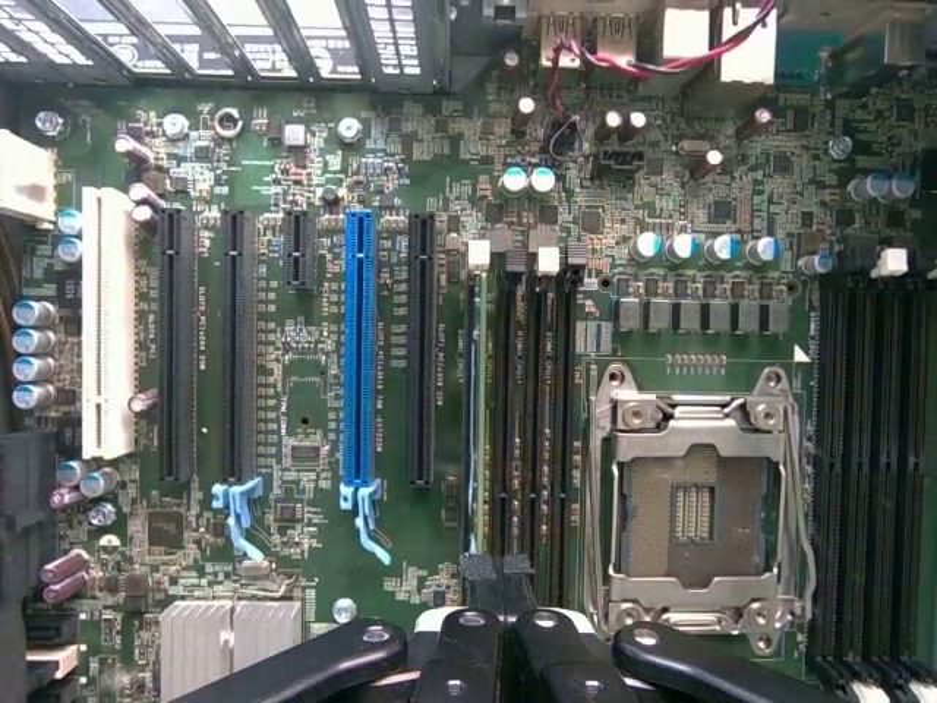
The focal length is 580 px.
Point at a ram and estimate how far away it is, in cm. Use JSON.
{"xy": [473, 425], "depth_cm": 19.9}
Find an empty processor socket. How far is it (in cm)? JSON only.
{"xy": [696, 504], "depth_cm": 20.3}
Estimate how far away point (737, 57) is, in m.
0.171
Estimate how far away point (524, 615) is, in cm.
10.4
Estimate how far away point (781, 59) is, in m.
0.193
